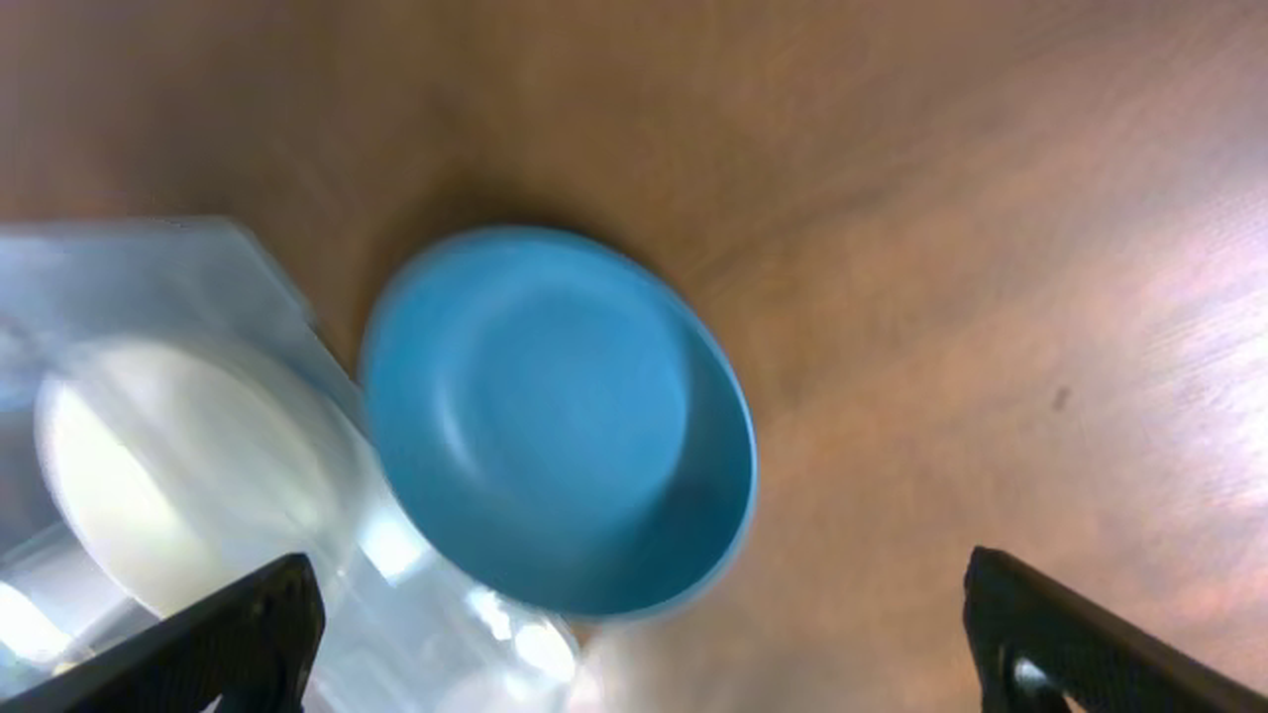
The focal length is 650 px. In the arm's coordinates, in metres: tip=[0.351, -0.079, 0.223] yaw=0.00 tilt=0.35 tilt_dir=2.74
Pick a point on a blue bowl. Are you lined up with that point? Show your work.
Blue bowl: at (561, 424)
Going straight down, the gripper lands at: (784, 295)
Gap right in the image: about -0.115 m
Gap up in the image: about -0.081 m
Image right, in the arm's axes = (cos(yaw), sin(yaw)) = (cos(0.00), sin(0.00)) = (1.000, 0.000)
Image up, in the arm's axes = (-sin(yaw), cos(yaw)) = (0.000, 1.000)
Move = gap right * image right + gap up * image up = -0.115 * (1.000, 0.000) + (-0.081) * (0.000, 1.000) = (-0.115, -0.081) m
New position = tip + move = (0.351, -0.079) + (-0.115, -0.081) = (0.236, -0.160) m
Length of the move = sqrt((-0.115)^2 + (-0.081)^2) = 0.141 m
Lined up (within 0.02 m)? 0.141 >= 0.02, so no
